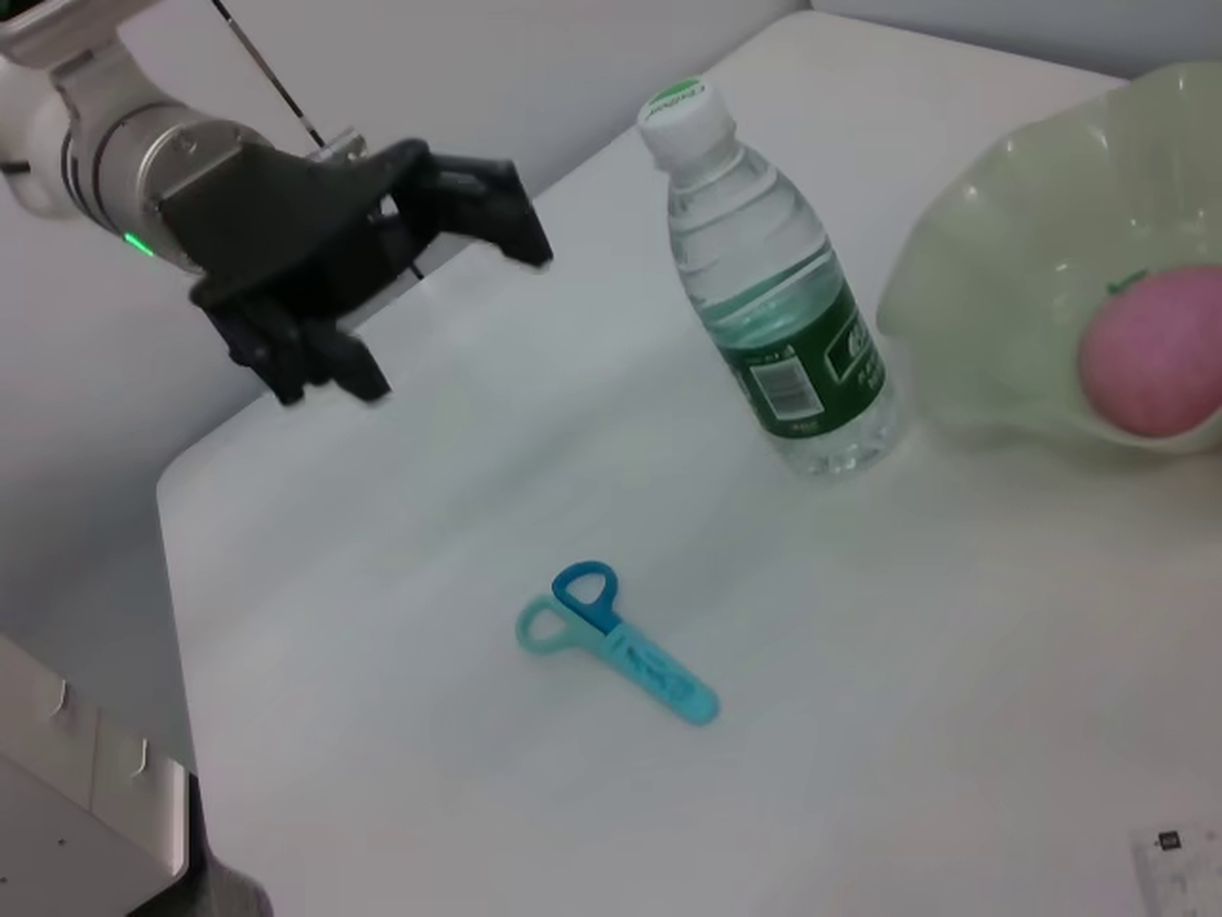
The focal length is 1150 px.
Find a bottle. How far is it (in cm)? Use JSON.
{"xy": [776, 325], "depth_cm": 45.1}
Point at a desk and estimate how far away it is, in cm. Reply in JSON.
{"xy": [955, 726], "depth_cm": 39.3}
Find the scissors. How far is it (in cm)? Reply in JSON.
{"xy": [615, 639], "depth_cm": 48.7}
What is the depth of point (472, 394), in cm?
70.4
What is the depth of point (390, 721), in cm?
53.1
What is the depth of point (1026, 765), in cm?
37.1
